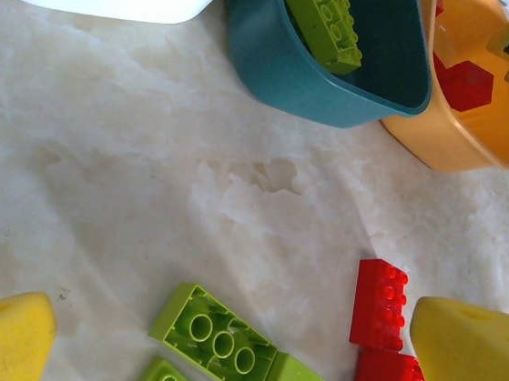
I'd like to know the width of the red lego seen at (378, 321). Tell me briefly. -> roughly 3.4 cm
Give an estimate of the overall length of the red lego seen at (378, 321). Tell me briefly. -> Around 6.2 cm long.
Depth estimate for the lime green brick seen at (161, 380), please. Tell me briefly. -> Maybe 16.9 cm.
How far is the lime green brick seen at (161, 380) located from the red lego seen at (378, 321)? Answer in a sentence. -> It's about 16.1 cm.
